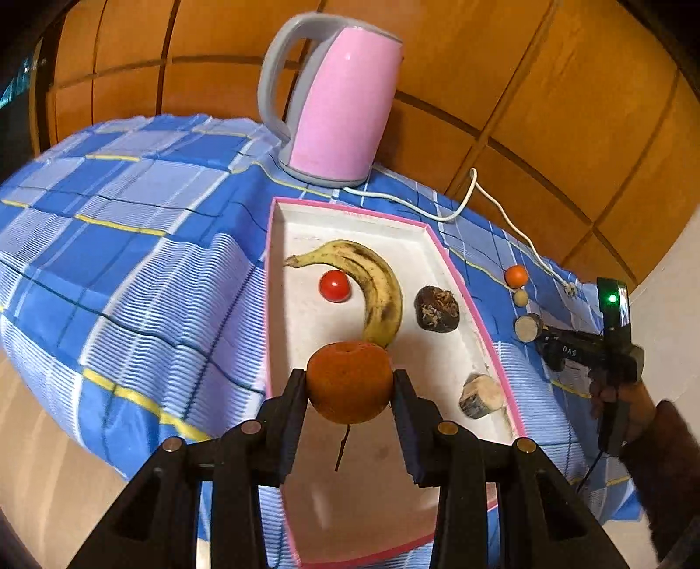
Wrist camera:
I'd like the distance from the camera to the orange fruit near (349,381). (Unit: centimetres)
10.3cm.

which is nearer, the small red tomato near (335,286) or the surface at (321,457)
The surface at (321,457).

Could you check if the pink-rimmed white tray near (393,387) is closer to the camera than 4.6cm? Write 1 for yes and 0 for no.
0

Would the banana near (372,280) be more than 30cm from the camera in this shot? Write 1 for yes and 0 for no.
0

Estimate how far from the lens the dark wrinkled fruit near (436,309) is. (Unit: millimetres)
228mm.

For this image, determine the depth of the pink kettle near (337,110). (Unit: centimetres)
26.7cm.

